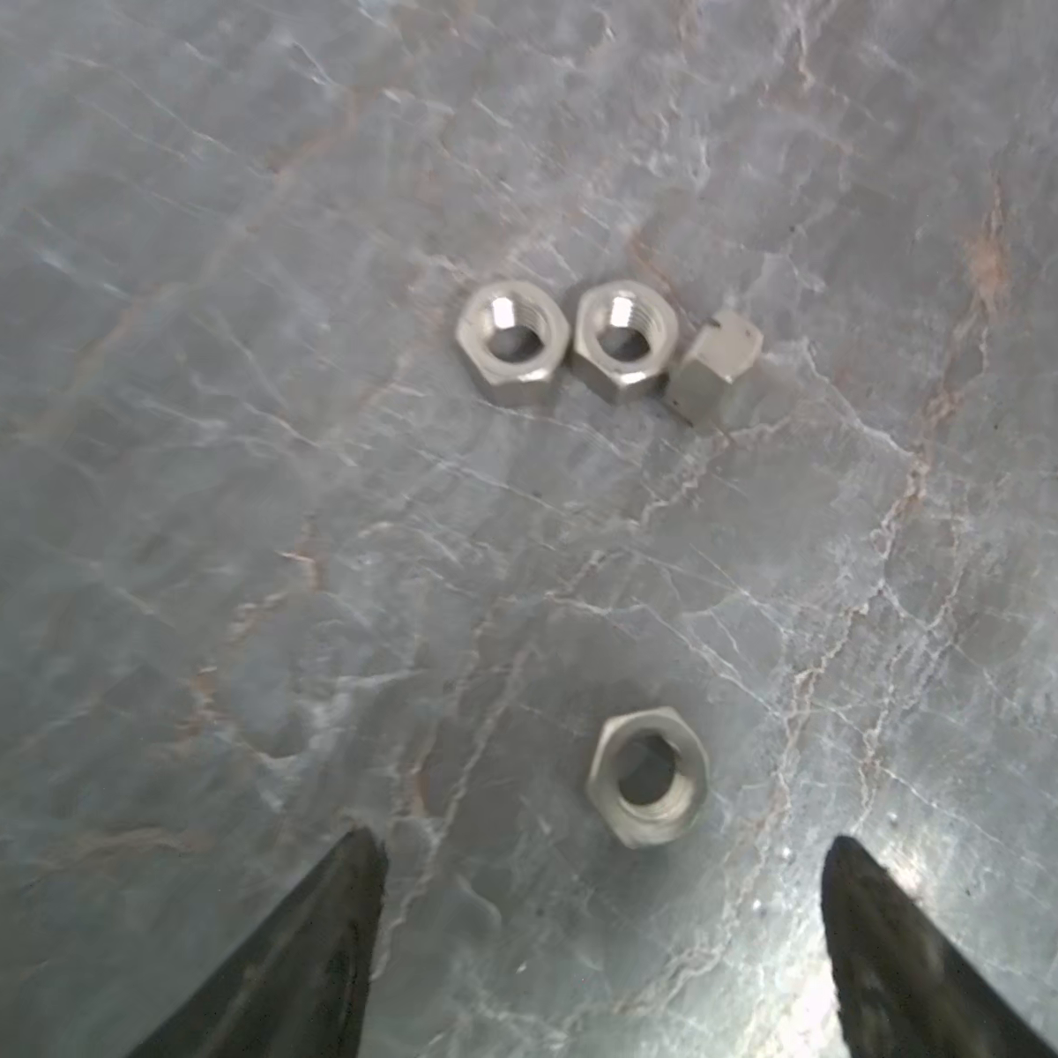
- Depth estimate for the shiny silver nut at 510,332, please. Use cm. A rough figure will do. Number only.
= 14
